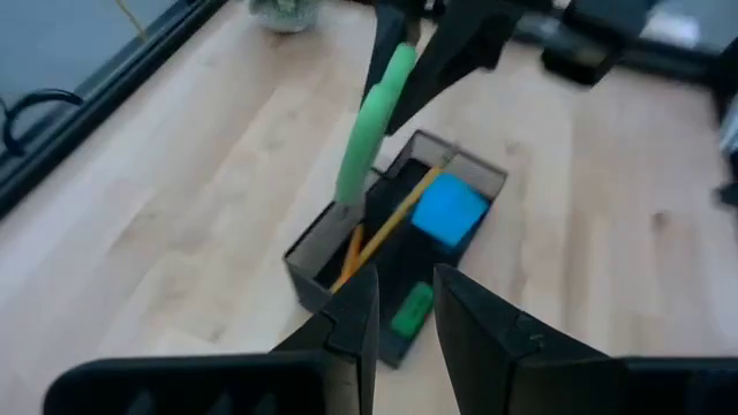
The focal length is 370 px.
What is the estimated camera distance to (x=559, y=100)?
19.76 inches

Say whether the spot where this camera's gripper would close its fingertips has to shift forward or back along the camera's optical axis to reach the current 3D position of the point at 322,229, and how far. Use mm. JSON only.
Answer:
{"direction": "forward", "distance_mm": 189}

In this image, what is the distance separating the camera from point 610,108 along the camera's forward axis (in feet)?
1.638

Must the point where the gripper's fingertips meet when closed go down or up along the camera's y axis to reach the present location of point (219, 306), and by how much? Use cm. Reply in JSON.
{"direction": "down", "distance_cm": 6.5}

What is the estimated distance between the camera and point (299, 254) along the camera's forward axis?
28.7 cm

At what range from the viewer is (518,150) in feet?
1.476

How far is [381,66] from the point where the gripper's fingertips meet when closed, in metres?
0.121

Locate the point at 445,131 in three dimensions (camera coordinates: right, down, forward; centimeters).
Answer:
(9.1, -9.8, 45.9)

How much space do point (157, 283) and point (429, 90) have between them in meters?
0.297

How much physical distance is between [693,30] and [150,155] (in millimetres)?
824

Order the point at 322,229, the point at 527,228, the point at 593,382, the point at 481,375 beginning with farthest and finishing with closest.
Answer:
the point at 527,228 → the point at 322,229 → the point at 481,375 → the point at 593,382

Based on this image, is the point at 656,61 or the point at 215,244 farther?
the point at 656,61

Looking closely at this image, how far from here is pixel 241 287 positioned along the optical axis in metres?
0.342

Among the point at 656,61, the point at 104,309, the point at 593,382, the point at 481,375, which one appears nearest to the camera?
the point at 593,382

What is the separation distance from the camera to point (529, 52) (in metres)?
0.553

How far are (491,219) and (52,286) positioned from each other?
0.423 metres

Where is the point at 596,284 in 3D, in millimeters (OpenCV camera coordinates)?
(221, 71, 365)

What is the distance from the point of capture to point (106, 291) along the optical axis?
1.090 ft

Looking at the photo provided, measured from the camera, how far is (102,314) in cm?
32.1

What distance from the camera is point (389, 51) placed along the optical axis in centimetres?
18.8

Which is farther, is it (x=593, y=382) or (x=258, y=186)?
(x=258, y=186)

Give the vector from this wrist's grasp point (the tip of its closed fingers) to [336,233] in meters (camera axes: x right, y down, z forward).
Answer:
(-0.040, -0.001, 0.205)

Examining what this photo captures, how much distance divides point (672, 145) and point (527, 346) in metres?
0.553

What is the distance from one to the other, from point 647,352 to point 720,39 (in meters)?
0.560

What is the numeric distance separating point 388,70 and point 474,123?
31.9 centimetres

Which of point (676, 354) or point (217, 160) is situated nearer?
point (676, 354)

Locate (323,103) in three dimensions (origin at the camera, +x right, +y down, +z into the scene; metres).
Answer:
(-0.061, -0.137, 0.471)
